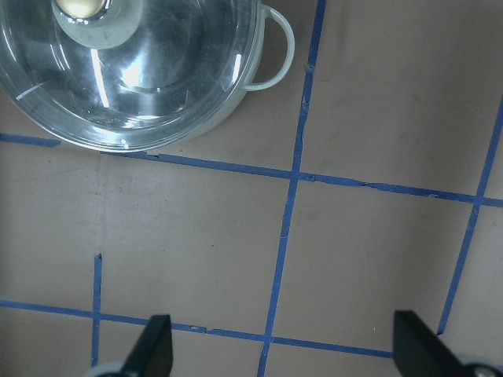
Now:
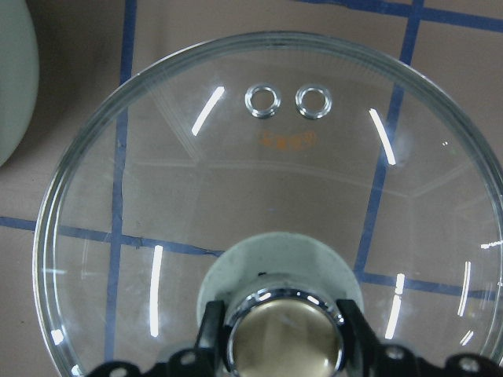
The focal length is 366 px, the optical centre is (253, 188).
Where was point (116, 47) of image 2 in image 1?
[310, 27]
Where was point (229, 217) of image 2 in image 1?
[386, 156]
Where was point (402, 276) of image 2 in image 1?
out of view
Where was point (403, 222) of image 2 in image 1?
out of view
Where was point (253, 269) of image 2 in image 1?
out of view
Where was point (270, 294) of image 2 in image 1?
out of view
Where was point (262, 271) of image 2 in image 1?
out of view
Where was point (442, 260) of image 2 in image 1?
out of view
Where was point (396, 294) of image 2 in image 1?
out of view
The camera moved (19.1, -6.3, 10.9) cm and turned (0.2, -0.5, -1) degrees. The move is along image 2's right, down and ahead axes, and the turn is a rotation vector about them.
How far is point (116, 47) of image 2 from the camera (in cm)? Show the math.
Match in image 1: (310, 27)
Lens distortion: small
Without the rotation = (310, 27) rotated by (-0.2, 0.5, 1) degrees = (316, 29)
Disparity in x = 316 − 116 = 200 px
Pixels from centre = 316 − 253 = 63 px
Depth = (focal length × move right − pixels from centre × move ahead) ÷ disparity = (366 × 19.1 − 63 × 10.9) ÷ 200 = (6990.6 − 686.7) ÷ 200 = 6303.9 ÷ 200 = 31.5 cm
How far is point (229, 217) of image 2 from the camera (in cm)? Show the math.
Match in image 1: (386, 156)
Lens distortion: small
Without the rotation = (386, 156) rotated by (-0.2, 0.5, 1) degrees = (390, 160)
Disparity in x = 390 − 229 = 161 px
Pixels from centre = 390 − 253 = 137 px
Depth = (focal length × move right − pixels from centre × move ahead) ÷ disparity = (366 × 19.1 − 137 × 10.9) ÷ 161 = (6990.6 − 1493.3) ÷ 161 = 5497.3 ÷ 161 = 34.1 cm
